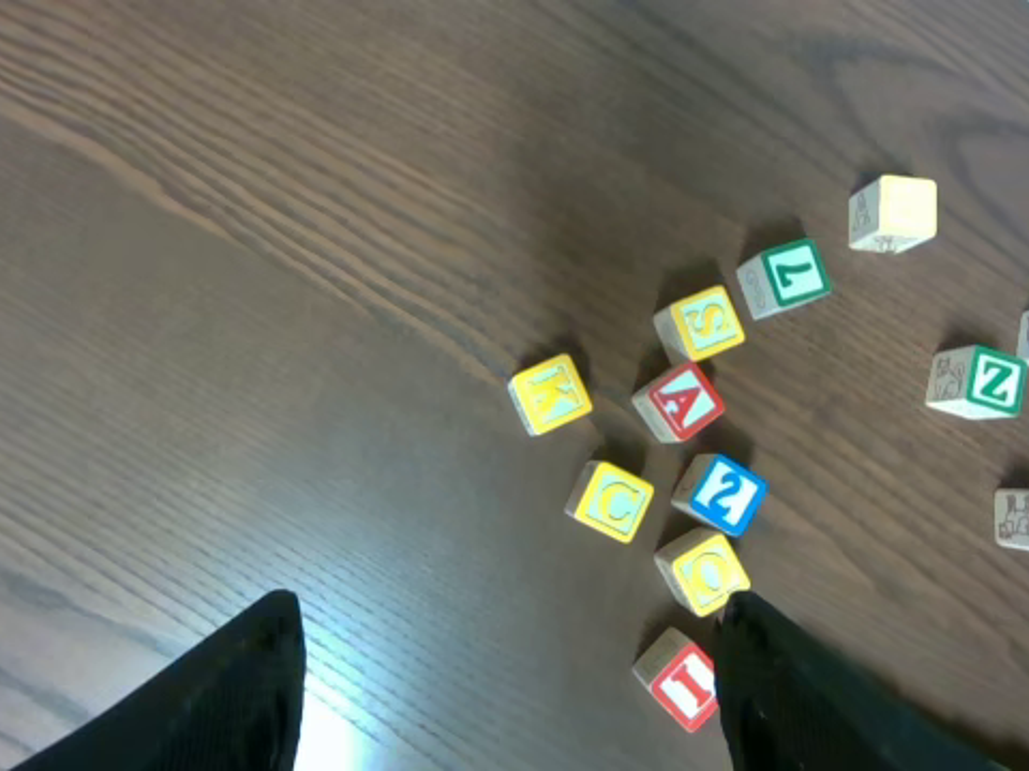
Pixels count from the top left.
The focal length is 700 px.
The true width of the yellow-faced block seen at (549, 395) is 0.033 meters.
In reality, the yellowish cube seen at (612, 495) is 0.034 meters wide.
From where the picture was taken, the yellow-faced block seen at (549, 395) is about 0.329 meters away.
